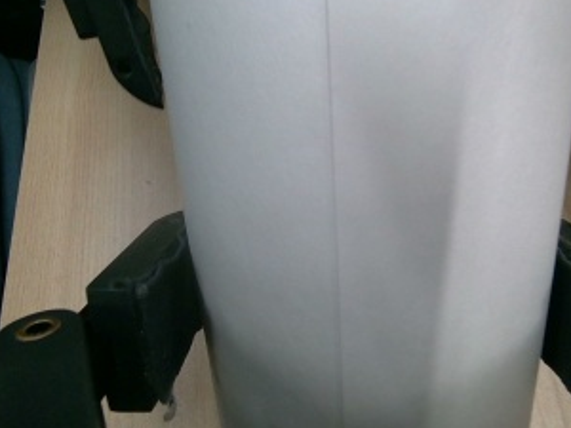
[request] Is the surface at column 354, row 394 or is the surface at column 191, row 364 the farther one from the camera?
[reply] The surface at column 191, row 364.
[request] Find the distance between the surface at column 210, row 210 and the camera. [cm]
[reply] Roughly 6.5 centimetres.
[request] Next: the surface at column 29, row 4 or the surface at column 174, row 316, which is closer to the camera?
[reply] The surface at column 174, row 316.
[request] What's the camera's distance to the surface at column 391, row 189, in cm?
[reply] Roughly 5.2 centimetres.
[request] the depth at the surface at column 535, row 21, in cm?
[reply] Roughly 4.6 centimetres.
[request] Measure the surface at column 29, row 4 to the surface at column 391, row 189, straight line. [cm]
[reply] Roughly 35.1 centimetres.
